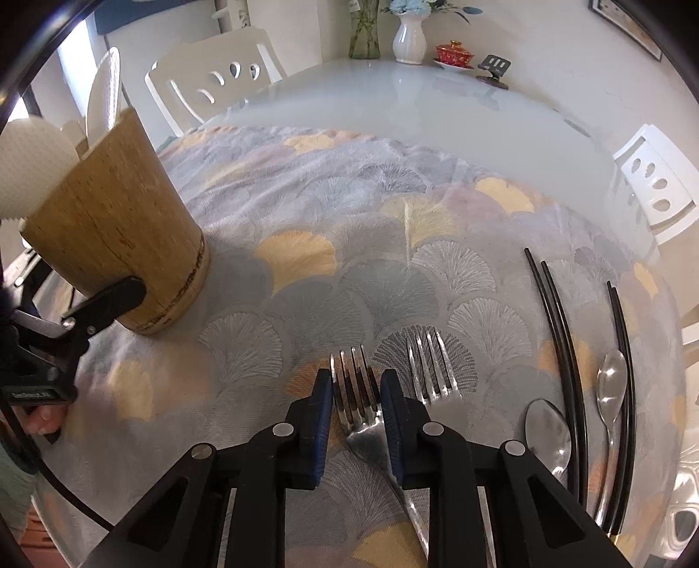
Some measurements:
<question>Which of pixel (226, 177) and the patterned cloth near (306, 210) is at the greater distance from the camera?</question>
<answer>Pixel (226, 177)</answer>
<question>how far is pixel (362, 212) from pixel (395, 361) in real life
In inches, please. Roughly is fine.</question>
<answer>4 inches</answer>
<question>i need the depth for pixel (362, 212)
In inches, please. Roughly is fine.</question>
<answer>7 inches</answer>
